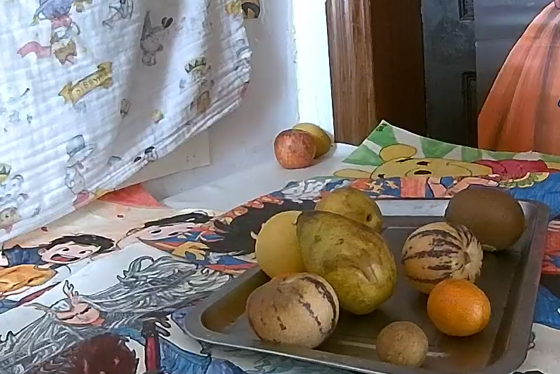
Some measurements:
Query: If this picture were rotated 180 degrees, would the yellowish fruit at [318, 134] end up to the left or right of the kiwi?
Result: right
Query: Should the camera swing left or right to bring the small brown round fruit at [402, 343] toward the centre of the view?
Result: right
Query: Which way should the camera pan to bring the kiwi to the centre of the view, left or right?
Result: right
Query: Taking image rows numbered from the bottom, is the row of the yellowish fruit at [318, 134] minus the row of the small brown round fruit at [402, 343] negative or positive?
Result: positive
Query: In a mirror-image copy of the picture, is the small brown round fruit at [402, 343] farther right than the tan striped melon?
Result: no
